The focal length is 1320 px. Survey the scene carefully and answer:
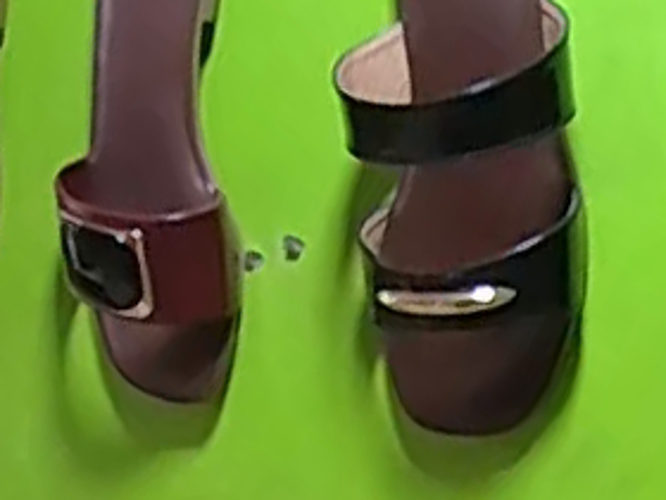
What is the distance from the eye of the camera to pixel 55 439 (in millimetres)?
680

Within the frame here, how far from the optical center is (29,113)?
0.679 metres

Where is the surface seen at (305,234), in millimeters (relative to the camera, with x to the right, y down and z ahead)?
(-13, -7, 604)

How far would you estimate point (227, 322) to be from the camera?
23.70 inches

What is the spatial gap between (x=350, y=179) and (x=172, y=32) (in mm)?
110

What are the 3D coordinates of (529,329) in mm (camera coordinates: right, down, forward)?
(79, 32, 540)

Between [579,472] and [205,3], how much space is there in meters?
0.266

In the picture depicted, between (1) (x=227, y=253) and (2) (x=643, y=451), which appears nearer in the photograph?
(2) (x=643, y=451)

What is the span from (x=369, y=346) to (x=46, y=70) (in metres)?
0.230

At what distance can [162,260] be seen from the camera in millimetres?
579

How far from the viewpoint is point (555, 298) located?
21.15 inches

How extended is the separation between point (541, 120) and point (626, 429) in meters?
0.137

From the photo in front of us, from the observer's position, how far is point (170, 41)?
0.612 meters

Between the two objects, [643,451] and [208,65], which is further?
[208,65]

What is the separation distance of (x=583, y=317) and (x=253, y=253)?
15.7 cm

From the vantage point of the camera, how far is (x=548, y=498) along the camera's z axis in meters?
0.567

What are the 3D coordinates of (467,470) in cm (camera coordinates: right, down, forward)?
(5.9, 9.6, 58.2)

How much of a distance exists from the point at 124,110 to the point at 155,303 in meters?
0.100

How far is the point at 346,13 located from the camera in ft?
1.934

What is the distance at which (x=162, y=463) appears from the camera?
25.63 inches

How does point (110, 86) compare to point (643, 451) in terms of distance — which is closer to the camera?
point (643, 451)
